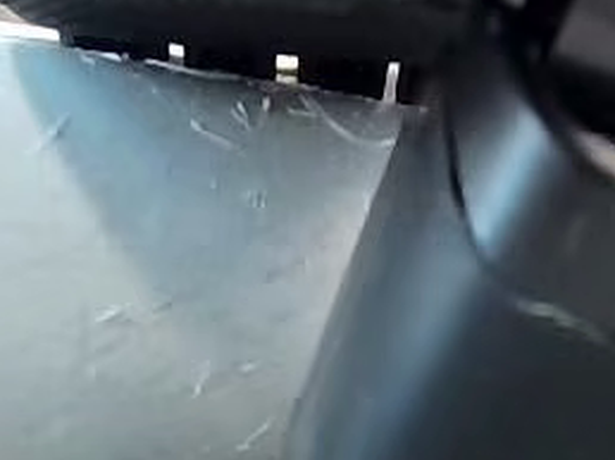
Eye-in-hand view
Is the surface at (284, 108) nearer than 14 cm to the camera or not? Return a boolean.
true
Which lies at the greater depth: the surface at (253, 299) or the surface at (497, 77)?
That's the surface at (253, 299).
whats closer to the camera the surface at (420, 337) or the surface at (151, 89)
The surface at (420, 337) is the nearer one.
